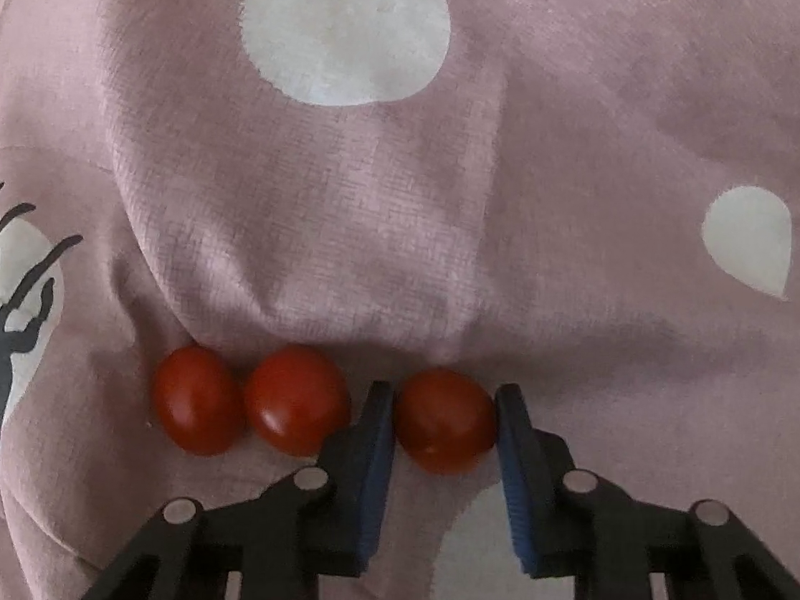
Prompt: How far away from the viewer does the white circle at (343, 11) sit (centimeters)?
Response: That's 10.9 cm.

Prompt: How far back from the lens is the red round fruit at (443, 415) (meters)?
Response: The camera is 0.104 m from the red round fruit at (443, 415).

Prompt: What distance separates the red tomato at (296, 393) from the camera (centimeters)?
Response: Depth: 10.1 cm.

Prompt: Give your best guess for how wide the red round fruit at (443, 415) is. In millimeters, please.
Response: Probably around 27 mm.

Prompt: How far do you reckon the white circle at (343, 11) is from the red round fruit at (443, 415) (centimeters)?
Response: approx 11.7 cm

